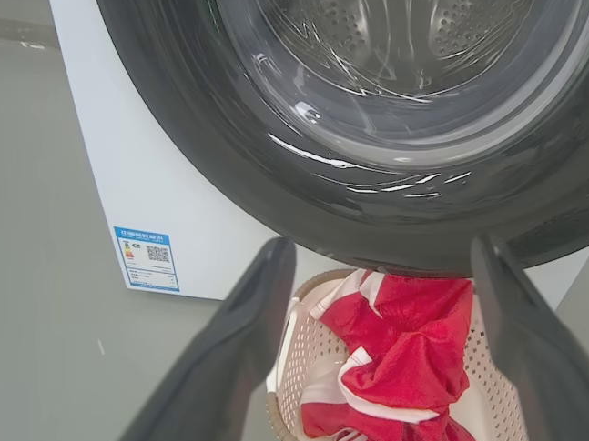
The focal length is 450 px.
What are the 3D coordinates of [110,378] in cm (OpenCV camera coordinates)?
(-21.9, 19.1, 60.8)

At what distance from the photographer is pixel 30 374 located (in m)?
0.614

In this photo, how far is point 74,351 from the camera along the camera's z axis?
0.639m

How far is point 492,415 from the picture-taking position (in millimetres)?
533

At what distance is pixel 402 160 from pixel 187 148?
8.37 inches

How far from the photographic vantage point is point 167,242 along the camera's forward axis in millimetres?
607

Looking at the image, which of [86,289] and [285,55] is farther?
[86,289]

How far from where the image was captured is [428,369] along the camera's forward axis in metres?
0.413

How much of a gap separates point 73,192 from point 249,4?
602 mm

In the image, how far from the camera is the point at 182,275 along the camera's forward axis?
0.644 metres

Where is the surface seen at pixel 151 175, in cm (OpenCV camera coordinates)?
(-15.9, -5.2, 53.8)

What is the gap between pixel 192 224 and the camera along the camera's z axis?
0.576 metres

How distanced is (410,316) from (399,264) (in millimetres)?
88

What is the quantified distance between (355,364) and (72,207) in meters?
0.595

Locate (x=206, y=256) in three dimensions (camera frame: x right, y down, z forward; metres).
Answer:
(-0.110, 0.045, 0.610)

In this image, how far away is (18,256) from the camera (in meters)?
0.760

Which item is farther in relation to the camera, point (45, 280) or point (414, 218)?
point (45, 280)

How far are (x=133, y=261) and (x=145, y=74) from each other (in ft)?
1.004

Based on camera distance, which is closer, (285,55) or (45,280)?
(285,55)

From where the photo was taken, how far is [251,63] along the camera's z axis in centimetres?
42.7

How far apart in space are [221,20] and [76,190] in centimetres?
58.3
